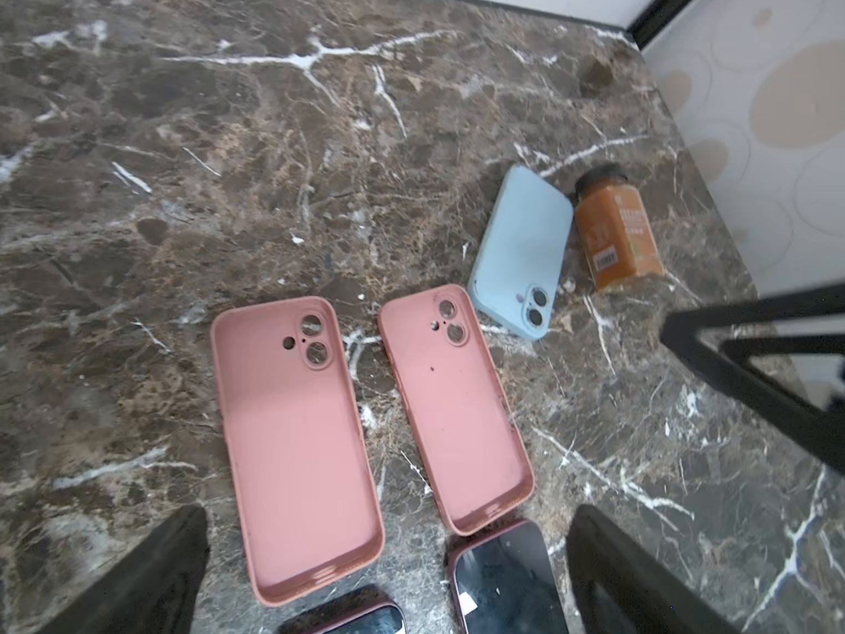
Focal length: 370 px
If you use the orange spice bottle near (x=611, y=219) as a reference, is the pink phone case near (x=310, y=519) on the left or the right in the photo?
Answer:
left
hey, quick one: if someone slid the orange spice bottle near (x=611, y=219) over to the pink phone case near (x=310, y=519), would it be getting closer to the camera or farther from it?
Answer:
closer
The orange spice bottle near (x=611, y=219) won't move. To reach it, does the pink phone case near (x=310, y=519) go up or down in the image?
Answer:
up
